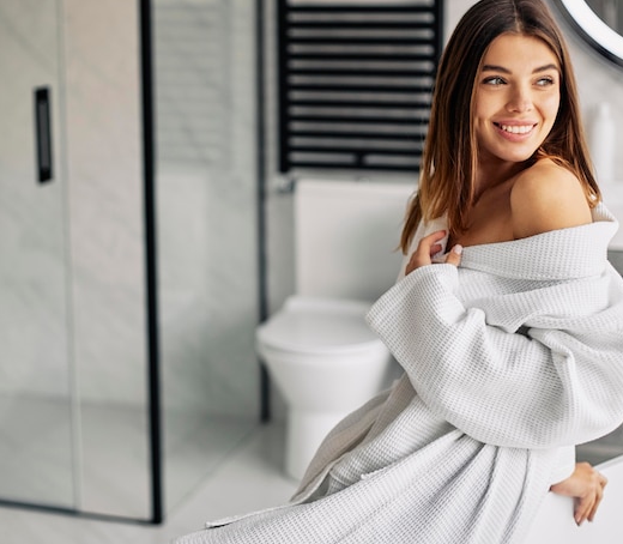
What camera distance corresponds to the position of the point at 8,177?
307 centimetres

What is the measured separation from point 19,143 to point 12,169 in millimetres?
76

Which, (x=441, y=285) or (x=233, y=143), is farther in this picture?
(x=233, y=143)

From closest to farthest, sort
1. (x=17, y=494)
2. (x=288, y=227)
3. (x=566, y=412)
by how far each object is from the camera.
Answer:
(x=566, y=412) → (x=17, y=494) → (x=288, y=227)

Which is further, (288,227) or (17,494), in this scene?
(288,227)

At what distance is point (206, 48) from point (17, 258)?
89cm

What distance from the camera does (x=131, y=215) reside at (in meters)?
3.69

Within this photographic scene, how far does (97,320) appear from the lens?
3.49 meters

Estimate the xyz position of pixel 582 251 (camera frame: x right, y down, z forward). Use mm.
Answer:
(401, -31, 1612)

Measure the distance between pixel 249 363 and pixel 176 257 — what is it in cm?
77

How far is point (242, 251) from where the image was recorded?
3.86m

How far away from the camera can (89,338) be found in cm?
343

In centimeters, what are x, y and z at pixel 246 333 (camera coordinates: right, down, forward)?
(-24, 22, 396)

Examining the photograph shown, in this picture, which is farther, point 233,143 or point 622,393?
point 233,143

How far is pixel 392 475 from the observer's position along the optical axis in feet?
5.63

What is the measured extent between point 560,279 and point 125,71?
2033 mm

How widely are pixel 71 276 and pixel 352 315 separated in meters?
0.93

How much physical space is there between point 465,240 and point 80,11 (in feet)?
5.80

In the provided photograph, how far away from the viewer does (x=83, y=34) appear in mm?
3172

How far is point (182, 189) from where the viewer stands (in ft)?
11.1

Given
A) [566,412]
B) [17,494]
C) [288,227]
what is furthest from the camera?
[288,227]

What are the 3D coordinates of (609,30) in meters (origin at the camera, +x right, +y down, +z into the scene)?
(0.96, -0.78, 3.52)

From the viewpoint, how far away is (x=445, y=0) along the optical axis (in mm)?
3668
